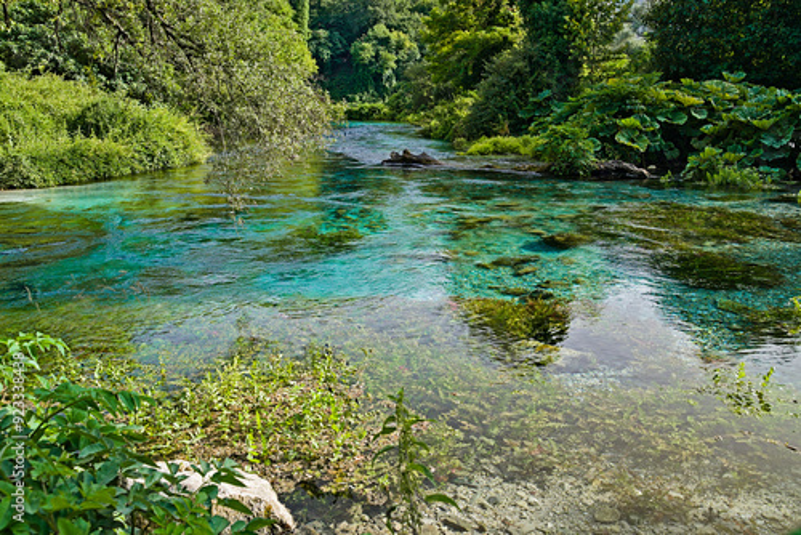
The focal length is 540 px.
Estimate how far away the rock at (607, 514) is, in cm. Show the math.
Endpoints: (592, 513), (620, 513)
Actual size ≈ 14.1 cm
Size in pixels = 620 - 592 = 28 px
Distance from the camera = focal length * actual size / size in pixels = 540 * 14.1 / 28 = 271.9 cm
